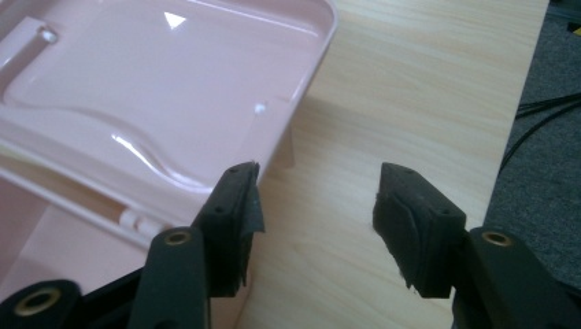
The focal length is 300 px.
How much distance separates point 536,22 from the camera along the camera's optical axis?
264 millimetres

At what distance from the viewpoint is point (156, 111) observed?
7.82 inches

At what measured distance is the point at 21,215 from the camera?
0.854 feet

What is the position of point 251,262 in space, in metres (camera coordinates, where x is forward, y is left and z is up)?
(0.244, 0.032, -0.081)

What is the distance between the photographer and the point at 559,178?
792mm

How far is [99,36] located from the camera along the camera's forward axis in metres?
0.221

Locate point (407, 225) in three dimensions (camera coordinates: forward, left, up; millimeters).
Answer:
(81, -32, -17)

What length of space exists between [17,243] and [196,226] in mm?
300

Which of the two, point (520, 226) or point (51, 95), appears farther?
point (520, 226)

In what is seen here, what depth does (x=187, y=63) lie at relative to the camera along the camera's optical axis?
210mm

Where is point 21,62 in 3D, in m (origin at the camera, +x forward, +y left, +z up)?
(0.207, 0.188, 0.071)

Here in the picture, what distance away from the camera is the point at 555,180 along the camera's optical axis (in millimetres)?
793

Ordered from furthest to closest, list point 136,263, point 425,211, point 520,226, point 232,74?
point 520,226 > point 136,263 > point 232,74 > point 425,211

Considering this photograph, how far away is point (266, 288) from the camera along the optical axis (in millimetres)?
238

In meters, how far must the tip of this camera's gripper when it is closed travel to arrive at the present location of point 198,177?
0.095

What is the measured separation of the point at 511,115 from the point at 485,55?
6.0 centimetres

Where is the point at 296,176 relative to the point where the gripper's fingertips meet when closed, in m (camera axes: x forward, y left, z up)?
(0.145, 0.003, -0.004)

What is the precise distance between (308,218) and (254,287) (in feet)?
0.231

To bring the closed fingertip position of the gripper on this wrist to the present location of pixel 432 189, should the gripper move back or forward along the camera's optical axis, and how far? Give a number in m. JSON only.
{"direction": "back", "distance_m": 0.029}

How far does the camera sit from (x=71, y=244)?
26.6cm

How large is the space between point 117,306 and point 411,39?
0.983 ft

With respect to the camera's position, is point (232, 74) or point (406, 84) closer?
point (232, 74)

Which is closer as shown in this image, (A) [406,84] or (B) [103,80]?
(B) [103,80]

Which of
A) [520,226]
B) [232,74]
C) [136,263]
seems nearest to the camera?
[232,74]

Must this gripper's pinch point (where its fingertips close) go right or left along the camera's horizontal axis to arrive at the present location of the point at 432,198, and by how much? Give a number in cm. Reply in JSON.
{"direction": "right", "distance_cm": 2.9}

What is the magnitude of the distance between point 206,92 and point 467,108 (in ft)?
0.705

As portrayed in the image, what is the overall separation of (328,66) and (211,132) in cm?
14.3
